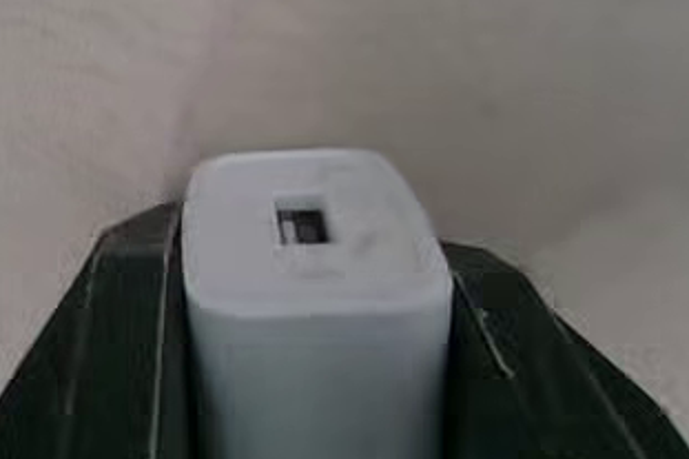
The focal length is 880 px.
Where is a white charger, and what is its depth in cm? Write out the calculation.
Position in the image: (315, 271)
Opposite edges: (198, 412), (439, 409)
Size in pixels = sqrt((439 - 198)**2 + (412 - 409)**2) = 241 px
Physical size ~ 2.1 cm
Distance from the camera = focal length * physical size / size in pixels = 880 * 2.1 / 241 = 7.7 cm
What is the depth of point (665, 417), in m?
0.065
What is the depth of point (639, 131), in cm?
9.8
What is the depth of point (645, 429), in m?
0.064
